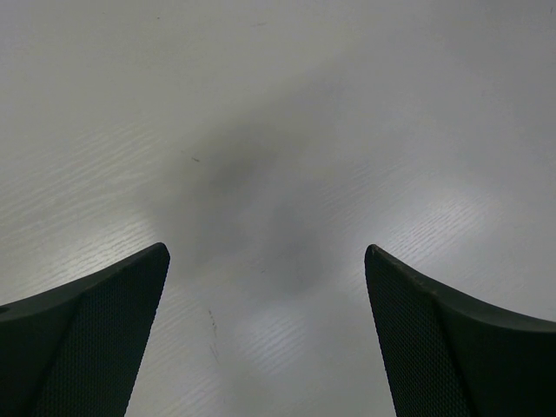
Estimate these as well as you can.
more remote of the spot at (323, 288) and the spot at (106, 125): the spot at (323, 288)
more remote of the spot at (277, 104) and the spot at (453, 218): the spot at (453, 218)
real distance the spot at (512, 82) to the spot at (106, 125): 37.0 cm
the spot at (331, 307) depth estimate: 29.3 cm
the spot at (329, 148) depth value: 28.8 cm
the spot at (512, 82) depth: 33.1 cm
